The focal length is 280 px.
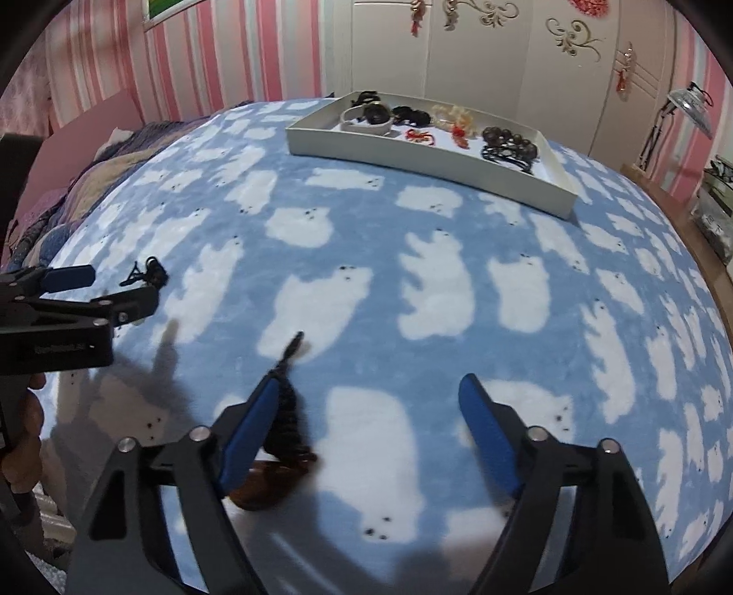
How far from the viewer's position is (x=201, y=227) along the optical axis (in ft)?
0.70

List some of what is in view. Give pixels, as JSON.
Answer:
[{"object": "dark braided cord", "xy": [288, 402]}]

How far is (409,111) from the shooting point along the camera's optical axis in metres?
0.37

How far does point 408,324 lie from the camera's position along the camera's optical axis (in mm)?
160

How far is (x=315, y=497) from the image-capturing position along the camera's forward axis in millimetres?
102

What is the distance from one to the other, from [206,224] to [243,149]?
16.7 centimetres

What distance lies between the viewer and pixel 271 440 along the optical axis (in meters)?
0.11

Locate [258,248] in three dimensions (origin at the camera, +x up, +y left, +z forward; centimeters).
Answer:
(3.9, 8.1, 19.6)

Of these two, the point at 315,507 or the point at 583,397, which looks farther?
the point at 583,397

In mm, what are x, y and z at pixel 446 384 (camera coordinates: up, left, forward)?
(-44, -41, 138)

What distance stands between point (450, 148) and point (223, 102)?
217.8 cm

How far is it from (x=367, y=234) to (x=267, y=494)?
179 millimetres

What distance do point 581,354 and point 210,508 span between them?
0.684ft

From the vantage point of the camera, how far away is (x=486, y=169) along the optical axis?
23.7 centimetres

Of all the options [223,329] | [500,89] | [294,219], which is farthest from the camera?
[500,89]

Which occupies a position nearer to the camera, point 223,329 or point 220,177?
point 223,329

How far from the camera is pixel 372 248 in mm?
197

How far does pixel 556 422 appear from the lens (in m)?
0.12
